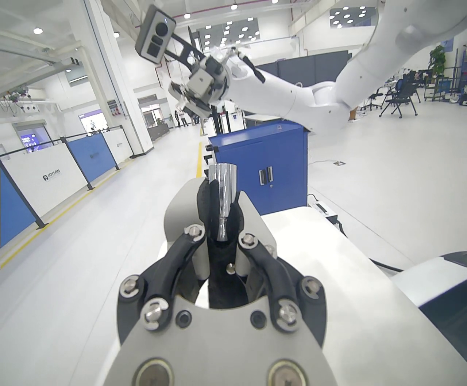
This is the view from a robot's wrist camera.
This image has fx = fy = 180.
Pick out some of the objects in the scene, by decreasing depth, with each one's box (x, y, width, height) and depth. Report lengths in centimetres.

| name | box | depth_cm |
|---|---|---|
| dark gray partition | [147, 123, 22, 18] | 702.9 |
| white barrier panel | [103, 128, 30, 36] | 501.5 |
| blue barrier panel | [69, 134, 46, 48] | 395.0 |
| black office chair | [379, 83, 39, 35] | 390.6 |
| dark gray partition | [314, 51, 36, 32] | 355.6 |
| dark gray partition | [278, 56, 39, 31] | 351.9 |
| white barrier panel | [4, 144, 82, 72] | 275.0 |
| white power supply box | [308, 201, 30, 24] | 155.6 |
| blue metal cabinet | [209, 121, 99, 94] | 116.0 |

